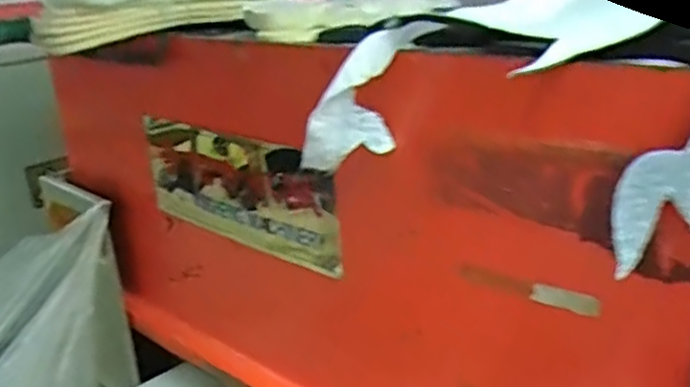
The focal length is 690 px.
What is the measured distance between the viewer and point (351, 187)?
53.5cm

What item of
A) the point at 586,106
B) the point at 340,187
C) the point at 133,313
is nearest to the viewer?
the point at 586,106

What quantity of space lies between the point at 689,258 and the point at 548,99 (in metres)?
0.11

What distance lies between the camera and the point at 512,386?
610mm

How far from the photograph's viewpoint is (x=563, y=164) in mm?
383

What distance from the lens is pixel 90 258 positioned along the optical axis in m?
0.76

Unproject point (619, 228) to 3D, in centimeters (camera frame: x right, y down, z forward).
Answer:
(13.8, 1.8, 34.7)

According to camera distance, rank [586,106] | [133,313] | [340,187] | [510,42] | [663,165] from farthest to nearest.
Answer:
[133,313] > [340,187] > [510,42] > [586,106] > [663,165]

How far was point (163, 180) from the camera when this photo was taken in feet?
2.31

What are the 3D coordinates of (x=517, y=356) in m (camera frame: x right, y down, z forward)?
(0.151, 0.144, 0.605)

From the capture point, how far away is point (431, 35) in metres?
0.45

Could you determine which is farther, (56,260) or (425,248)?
(56,260)

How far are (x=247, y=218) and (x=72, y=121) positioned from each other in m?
0.38

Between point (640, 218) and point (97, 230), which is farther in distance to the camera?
point (97, 230)

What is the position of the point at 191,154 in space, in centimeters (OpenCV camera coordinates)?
(-15.0, -3.8, 67.3)

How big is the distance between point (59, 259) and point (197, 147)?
231mm

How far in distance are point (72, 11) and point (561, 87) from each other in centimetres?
44.7

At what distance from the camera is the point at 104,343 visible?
2.581ft

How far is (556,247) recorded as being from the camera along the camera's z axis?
22.16 inches

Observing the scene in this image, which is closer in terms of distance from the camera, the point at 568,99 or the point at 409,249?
the point at 568,99

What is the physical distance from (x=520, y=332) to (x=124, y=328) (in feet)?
1.53

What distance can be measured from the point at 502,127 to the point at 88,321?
0.55 meters

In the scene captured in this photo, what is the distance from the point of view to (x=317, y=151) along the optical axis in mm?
440
